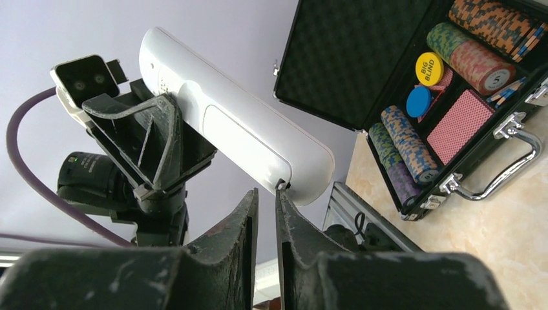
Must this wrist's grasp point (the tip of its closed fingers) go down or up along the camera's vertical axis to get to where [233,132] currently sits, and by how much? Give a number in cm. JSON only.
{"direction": "up", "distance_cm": 3.3}

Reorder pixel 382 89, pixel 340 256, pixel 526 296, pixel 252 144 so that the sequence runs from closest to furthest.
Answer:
pixel 340 256, pixel 252 144, pixel 526 296, pixel 382 89

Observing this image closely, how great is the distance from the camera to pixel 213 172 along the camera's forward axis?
0.71 m

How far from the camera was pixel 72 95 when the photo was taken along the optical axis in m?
0.25

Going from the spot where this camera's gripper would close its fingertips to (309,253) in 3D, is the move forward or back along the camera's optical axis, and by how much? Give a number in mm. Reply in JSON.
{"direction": "back", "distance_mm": 77}

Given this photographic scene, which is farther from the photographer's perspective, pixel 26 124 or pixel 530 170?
pixel 26 124

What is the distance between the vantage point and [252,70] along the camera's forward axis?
2.180ft

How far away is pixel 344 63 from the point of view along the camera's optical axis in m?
0.52

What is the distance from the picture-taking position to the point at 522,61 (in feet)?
0.97

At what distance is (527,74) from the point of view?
11.42 inches

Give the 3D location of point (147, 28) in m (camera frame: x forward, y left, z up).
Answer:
(0.608, 0.277, 0.283)

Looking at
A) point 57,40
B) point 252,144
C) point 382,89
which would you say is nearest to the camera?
point 252,144

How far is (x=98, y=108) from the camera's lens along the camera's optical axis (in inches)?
8.65

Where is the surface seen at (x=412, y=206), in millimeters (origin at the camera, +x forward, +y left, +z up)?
(410, -204, -74)

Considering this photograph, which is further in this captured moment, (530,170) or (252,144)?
(530,170)

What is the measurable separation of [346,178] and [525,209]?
18.47 inches

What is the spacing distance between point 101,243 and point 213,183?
1.078ft

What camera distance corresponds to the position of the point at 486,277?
32 millimetres

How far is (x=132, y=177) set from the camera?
0.23 m

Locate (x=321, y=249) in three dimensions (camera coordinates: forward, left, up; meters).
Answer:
(0.075, -0.013, -0.025)

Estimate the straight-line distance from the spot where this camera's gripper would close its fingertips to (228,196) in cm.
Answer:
60.4

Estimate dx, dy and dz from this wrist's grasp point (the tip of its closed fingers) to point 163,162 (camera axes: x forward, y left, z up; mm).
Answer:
(41, 71, 17)

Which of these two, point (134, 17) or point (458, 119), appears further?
point (134, 17)

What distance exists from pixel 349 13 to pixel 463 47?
19.0 cm

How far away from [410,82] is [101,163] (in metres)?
0.47

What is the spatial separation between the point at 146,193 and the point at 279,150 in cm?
12.8

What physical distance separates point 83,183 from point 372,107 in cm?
48.6
